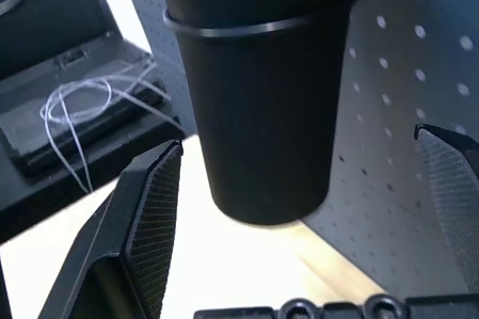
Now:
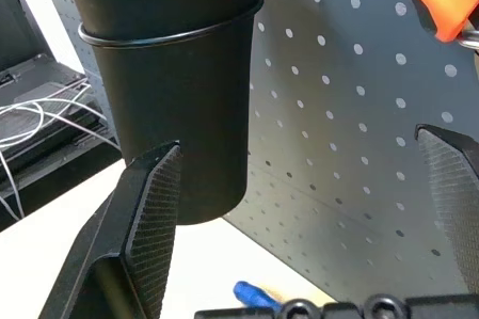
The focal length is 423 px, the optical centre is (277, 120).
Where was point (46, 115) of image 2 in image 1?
[114, 92]
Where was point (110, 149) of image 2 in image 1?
[172, 129]
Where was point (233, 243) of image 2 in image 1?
[295, 234]
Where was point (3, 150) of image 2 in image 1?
[75, 125]
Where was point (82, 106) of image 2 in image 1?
[148, 85]
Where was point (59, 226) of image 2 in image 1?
hidden
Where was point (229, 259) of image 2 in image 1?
[291, 250]
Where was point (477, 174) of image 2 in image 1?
on the gripper
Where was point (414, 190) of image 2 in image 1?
out of view
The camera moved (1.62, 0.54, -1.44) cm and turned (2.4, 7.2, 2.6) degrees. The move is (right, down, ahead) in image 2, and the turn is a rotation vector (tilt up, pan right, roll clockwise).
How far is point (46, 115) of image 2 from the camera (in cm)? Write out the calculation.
Match in image 1: (114, 92)
Lens distortion: small
With the camera's turn undone = (114, 92) rotated by (-2.4, -7.2, -2.6) degrees = (49, 118)
Disparity in x = 49 - 46 = 3 px, too small to triangulate
Depth by eye ≈ 80.7 cm
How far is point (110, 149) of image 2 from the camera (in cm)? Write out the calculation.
Match in image 1: (172, 129)
Lens distortion: small
With the camera's turn undone = (172, 129) rotated by (-2.4, -7.2, -2.6) degrees = (114, 154)
Disparity in y = 154 - 149 = 5 px, too small to triangulate
Depth by eye ≈ 81.0 cm
